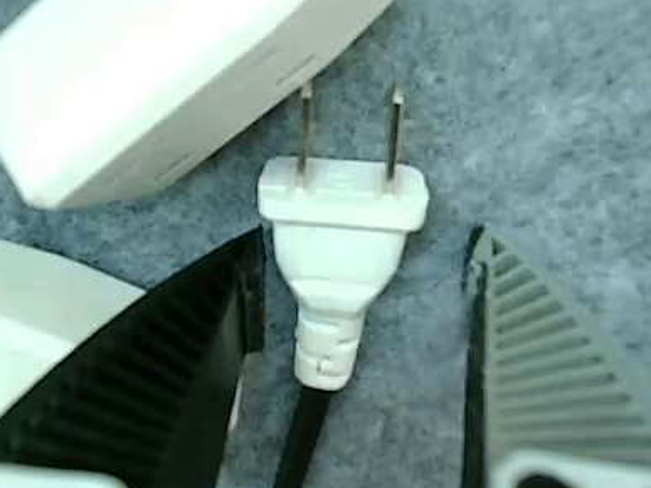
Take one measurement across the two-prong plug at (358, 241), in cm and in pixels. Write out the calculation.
Real size ~ 2.4 cm
Endpoints: (276, 260), (417, 229)
Size in pixels = sqrt((417 - 276)**2 + (260 - 229)**2) = 144 px
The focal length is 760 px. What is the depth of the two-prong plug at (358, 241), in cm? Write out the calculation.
Distance from the camera = focal length * real size / size in pixels = 760 * 2.4 / 144 = 12.7 cm
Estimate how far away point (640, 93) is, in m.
0.125
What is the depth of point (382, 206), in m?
0.125
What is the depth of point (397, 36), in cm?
12.7
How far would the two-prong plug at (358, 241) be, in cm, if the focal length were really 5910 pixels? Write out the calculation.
Distance from the camera = focal length * real size / size in pixels = 5910 * 2.4 / 144 = 98.5 cm
